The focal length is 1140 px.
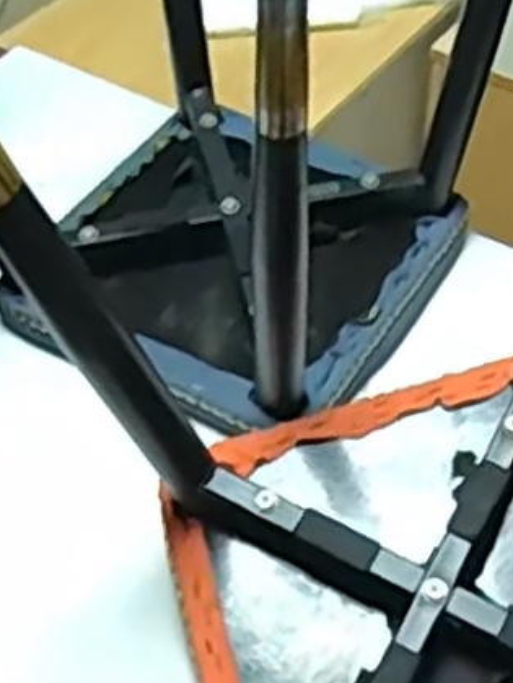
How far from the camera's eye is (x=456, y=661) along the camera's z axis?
667 mm

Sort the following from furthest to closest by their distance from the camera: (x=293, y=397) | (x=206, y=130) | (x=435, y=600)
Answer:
(x=206, y=130) > (x=293, y=397) > (x=435, y=600)

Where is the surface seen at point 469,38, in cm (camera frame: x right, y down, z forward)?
(15.6, -22.3, 82.1)

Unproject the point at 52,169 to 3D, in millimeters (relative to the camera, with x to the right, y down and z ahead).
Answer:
(-189, -160, 1067)

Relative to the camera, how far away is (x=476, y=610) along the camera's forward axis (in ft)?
2.135

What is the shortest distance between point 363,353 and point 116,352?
272 mm

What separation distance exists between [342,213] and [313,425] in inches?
8.78

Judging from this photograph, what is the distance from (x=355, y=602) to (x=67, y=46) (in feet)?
2.620

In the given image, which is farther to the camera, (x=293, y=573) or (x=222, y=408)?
(x=222, y=408)

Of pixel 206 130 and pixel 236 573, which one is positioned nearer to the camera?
pixel 236 573

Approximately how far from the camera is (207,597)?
71.6 centimetres

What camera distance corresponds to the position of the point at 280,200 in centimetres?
61.2

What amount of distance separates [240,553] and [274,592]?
0.034 m

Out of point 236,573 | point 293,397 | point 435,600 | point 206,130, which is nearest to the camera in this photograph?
point 435,600

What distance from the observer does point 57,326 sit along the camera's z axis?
0.607 m

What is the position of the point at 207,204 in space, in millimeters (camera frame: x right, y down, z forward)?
(-39, -110, 913)

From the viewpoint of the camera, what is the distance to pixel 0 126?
1.083m

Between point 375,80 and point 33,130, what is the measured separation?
14.52 inches

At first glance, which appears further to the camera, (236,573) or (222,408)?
(222,408)

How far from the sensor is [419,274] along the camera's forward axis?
35.46 inches

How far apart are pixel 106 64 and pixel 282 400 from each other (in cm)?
61.3

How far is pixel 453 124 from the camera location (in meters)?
0.872

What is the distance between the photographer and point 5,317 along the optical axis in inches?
37.08
